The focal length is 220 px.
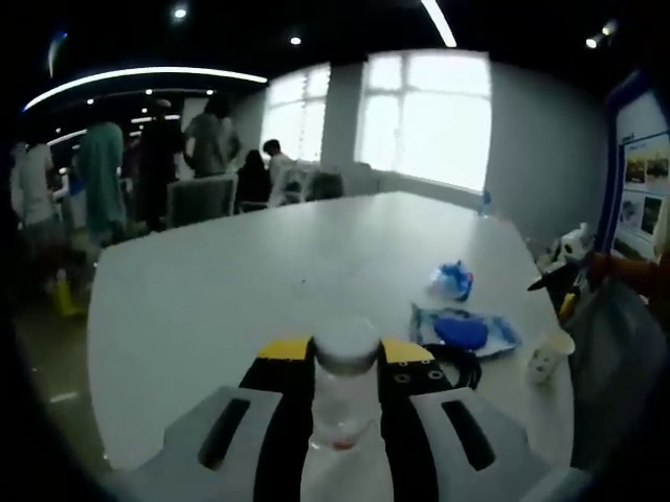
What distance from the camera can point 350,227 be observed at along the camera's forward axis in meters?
0.86

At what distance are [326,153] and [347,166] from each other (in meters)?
1.83

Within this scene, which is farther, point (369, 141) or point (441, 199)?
point (369, 141)

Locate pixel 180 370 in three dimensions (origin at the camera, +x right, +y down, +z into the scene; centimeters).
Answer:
(-21.6, 16.5, 20.0)

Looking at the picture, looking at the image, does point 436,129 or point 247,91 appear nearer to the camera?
point 436,129

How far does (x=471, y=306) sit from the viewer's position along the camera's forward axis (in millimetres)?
416

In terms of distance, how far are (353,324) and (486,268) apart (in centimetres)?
67.8

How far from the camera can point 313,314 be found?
1.202 feet

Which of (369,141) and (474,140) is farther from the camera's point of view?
(369,141)

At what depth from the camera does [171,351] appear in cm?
22.1

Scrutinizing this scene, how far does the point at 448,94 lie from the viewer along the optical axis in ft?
6.33

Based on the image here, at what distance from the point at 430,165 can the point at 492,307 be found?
2.34 meters

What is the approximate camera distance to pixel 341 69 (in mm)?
2586

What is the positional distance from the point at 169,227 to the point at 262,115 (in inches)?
156.35

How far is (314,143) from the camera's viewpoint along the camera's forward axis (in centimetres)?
326.2

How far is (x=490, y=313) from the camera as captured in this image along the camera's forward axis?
39.2 cm

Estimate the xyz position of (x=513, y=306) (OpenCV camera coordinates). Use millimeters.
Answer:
(414, 148, 411)

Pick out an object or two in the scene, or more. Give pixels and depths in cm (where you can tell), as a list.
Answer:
- clear bottle (347, 403)
- paper cup (546, 358)
- white table (209, 304): 33.9 cm
- small blue pack (452, 279): 44.0 cm
- black cable (459, 364)
- blue pouch (462, 331): 32.6 cm
